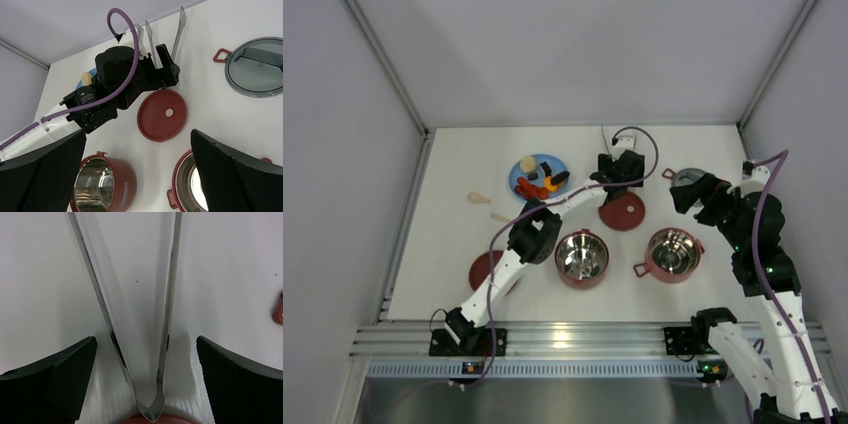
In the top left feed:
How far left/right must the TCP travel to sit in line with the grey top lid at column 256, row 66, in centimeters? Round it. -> right: 26 cm
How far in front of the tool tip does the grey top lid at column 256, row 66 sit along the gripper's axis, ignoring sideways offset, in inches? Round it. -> around 9 in
